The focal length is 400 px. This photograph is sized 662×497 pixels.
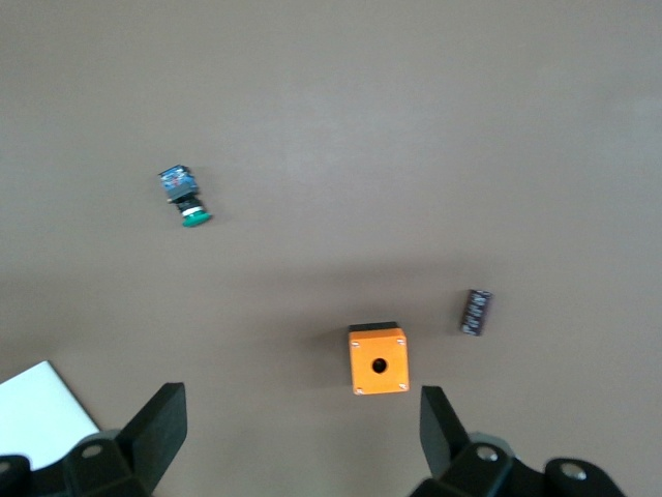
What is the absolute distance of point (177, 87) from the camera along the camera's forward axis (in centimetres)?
54.4

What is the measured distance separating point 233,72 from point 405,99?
238 millimetres

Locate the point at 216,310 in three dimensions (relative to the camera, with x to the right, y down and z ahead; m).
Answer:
(-0.171, 0.088, 0.586)

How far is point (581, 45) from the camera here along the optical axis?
21.05 inches

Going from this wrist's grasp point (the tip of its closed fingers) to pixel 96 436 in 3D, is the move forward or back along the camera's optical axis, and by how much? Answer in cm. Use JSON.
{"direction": "back", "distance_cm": 4.7}

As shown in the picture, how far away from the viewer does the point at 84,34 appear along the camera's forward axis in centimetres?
53.5

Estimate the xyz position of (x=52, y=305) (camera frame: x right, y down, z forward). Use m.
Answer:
(-0.415, 0.082, 0.585)

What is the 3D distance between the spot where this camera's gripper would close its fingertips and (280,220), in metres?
0.422

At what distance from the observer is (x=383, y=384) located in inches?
20.98

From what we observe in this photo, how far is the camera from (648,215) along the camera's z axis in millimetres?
565

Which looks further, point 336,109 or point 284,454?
point 284,454

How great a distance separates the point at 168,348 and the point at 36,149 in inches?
13.22

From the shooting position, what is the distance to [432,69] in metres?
0.540

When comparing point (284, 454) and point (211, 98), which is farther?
point (284, 454)

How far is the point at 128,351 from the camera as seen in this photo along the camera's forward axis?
1.951ft

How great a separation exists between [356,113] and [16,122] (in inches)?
18.59

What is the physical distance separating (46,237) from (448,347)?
1.993 feet

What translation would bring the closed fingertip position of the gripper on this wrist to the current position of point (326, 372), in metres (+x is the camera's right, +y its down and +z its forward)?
(0.000, 0.123, 0.435)

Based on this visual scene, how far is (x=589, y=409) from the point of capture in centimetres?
60.4

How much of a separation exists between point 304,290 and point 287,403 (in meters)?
0.177

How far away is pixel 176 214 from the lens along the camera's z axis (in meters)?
0.568

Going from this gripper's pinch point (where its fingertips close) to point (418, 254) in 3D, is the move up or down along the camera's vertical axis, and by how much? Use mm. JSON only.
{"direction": "up", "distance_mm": 54}

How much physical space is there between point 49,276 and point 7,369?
0.523 feet

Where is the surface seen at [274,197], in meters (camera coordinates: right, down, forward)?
(-0.083, -0.074, 0.564)

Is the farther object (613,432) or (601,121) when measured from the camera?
(613,432)
